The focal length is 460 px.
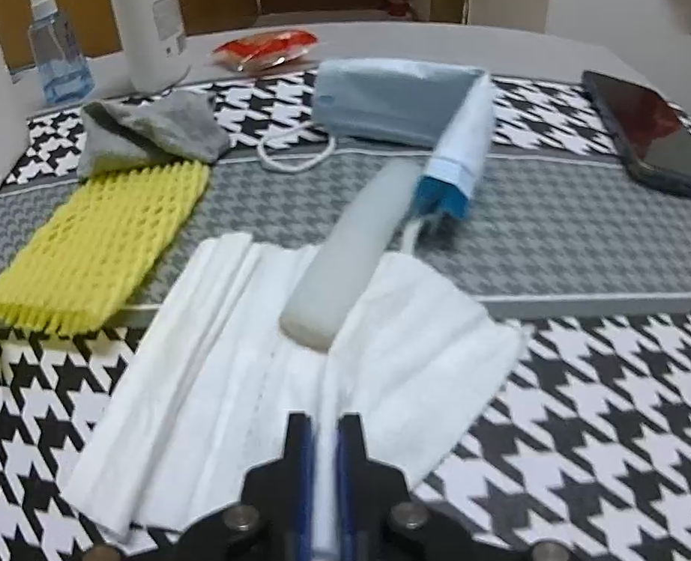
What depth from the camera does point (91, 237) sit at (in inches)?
7.00

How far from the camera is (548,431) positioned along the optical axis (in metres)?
0.128

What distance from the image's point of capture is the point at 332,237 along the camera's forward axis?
0.178 metres

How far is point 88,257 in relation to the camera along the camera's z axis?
168mm

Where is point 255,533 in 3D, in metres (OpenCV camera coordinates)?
(-0.016, 0.045, 0.071)

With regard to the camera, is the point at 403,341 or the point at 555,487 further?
the point at 403,341

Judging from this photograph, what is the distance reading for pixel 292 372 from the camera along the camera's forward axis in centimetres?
14.4

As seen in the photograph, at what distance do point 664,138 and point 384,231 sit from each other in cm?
22.3

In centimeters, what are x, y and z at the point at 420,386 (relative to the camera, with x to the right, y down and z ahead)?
(2.3, 3.2, 13.8)

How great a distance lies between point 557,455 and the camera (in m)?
0.122

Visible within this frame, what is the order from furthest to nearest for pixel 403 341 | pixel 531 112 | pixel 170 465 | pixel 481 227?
pixel 531 112, pixel 481 227, pixel 403 341, pixel 170 465

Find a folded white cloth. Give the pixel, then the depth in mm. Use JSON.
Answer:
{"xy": [293, 367], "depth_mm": 145}

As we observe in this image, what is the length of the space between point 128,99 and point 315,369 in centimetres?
30.0

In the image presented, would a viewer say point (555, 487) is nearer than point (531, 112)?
Yes

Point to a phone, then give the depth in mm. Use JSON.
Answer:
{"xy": [650, 132], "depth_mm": 249}

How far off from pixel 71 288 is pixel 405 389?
12.8 cm

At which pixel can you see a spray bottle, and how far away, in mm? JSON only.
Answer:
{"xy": [55, 38], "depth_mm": 301}

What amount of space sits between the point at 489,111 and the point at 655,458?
0.520 feet

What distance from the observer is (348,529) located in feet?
0.252

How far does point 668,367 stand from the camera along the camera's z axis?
0.141 meters
